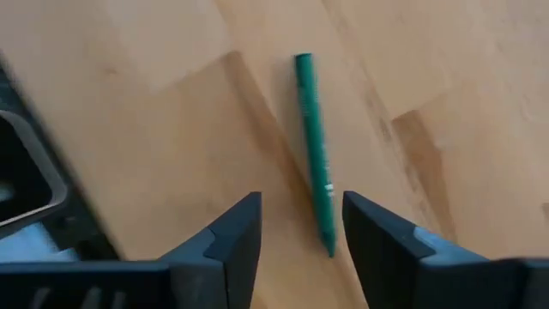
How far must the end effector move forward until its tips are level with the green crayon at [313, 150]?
around 0.6 in

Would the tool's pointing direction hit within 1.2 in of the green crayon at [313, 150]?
yep

